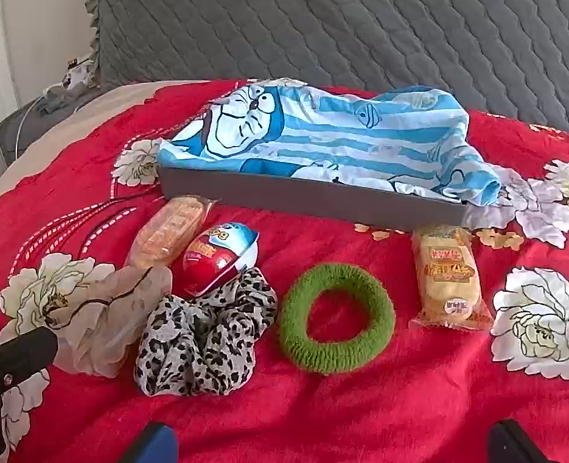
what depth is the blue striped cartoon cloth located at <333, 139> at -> 45.4 cm.
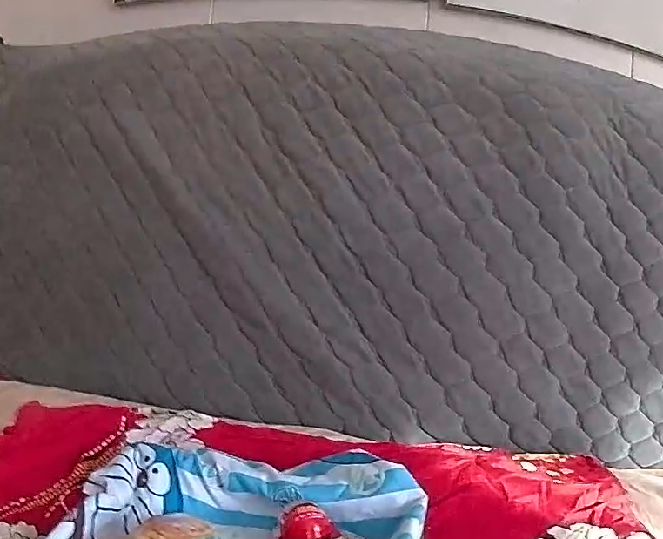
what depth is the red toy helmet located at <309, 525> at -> 41.0 cm.
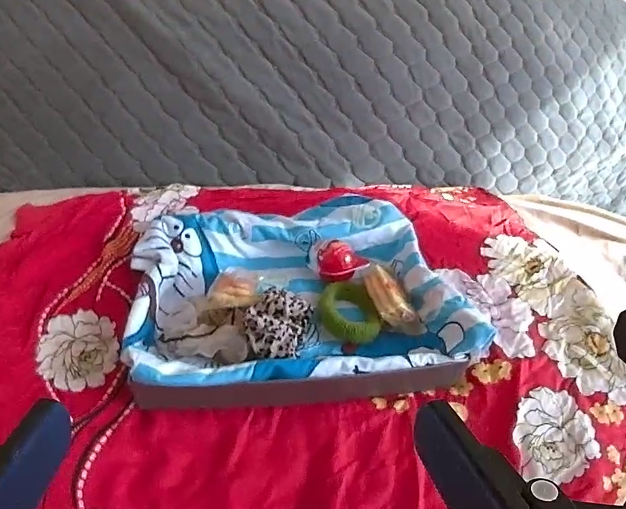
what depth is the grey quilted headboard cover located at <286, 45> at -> 61.5 cm.
